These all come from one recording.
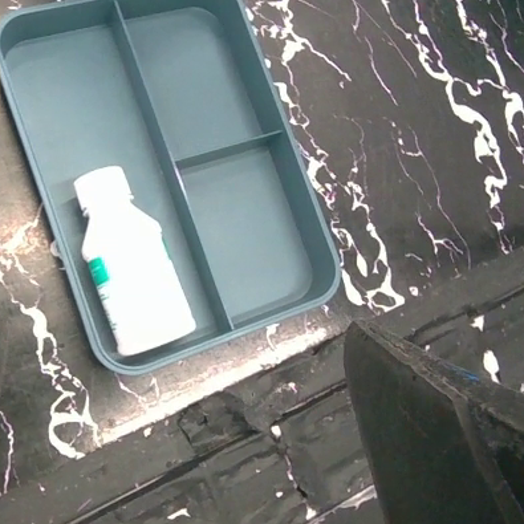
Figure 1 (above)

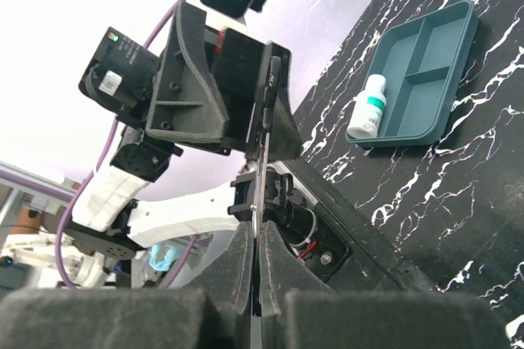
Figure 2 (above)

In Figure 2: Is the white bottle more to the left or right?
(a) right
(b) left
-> a
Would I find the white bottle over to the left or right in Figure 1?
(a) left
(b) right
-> a
